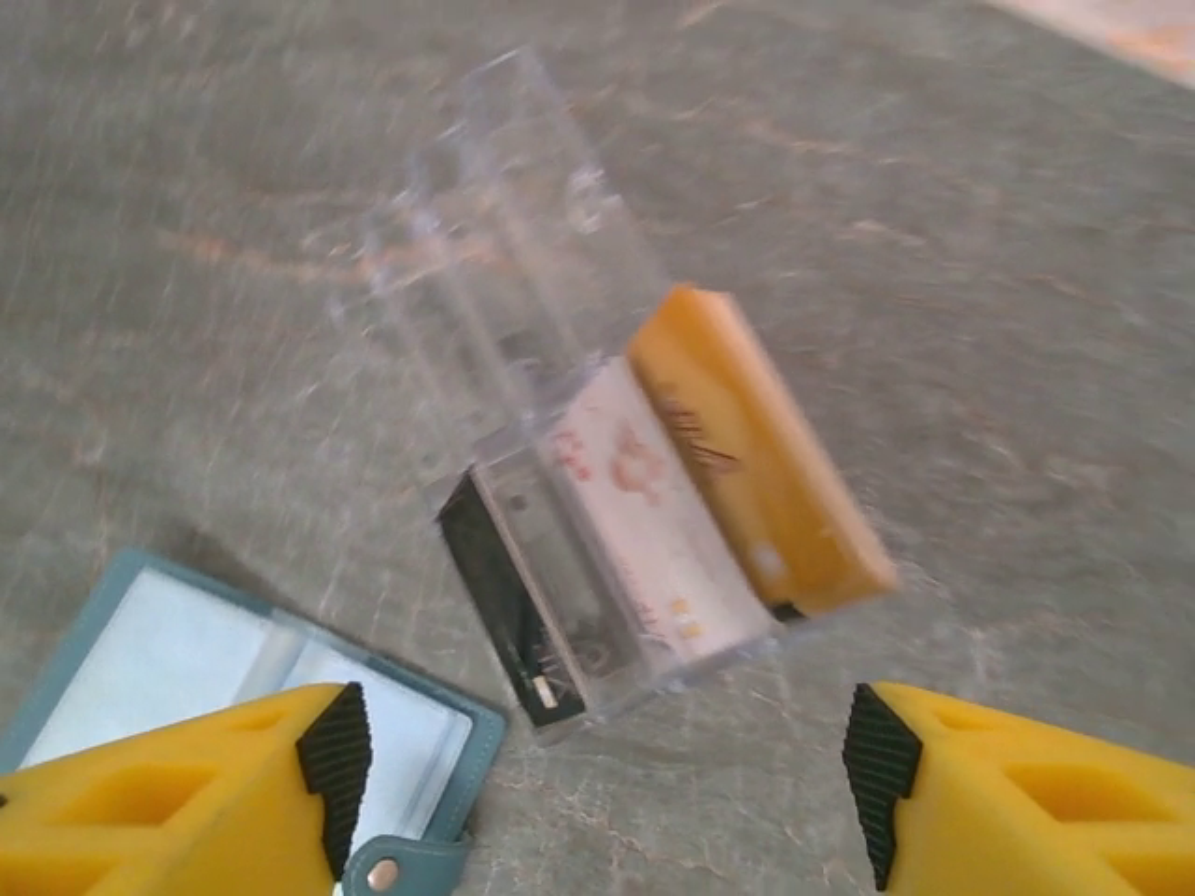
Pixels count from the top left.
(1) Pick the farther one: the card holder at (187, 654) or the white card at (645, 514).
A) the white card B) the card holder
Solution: B)
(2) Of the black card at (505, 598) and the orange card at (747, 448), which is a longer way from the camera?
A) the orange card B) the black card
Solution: B)
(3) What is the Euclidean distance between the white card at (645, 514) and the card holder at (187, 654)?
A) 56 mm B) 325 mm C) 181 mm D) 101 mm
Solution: C)
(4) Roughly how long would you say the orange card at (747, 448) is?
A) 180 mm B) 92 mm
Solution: B)
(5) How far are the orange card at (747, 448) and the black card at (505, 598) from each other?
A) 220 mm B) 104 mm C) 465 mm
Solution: B)
